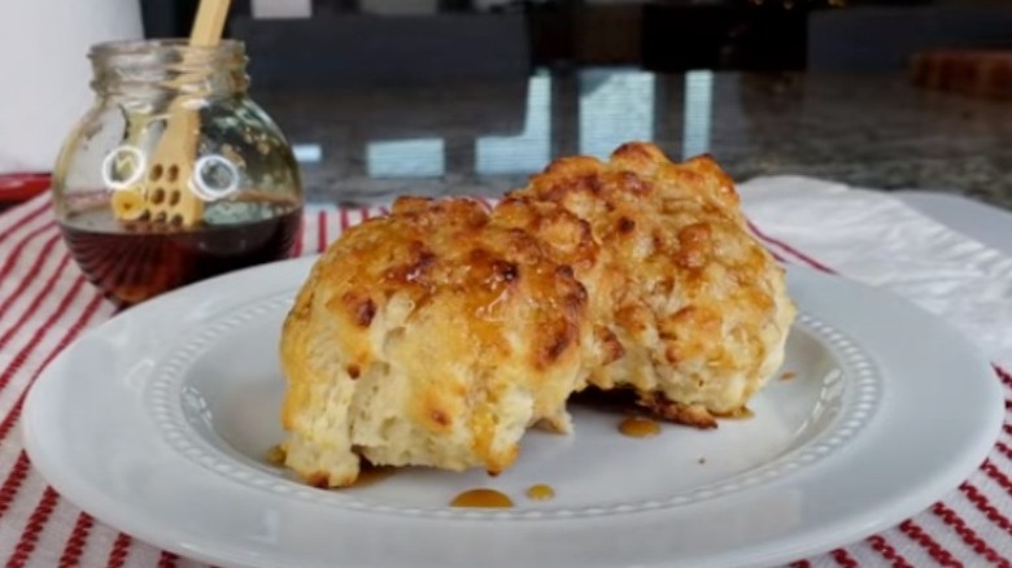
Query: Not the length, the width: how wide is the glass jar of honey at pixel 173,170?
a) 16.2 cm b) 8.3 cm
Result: b
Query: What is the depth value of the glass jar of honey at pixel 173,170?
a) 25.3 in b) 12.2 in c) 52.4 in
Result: a
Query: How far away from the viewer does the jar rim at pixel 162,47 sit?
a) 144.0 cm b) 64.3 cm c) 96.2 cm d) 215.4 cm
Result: b
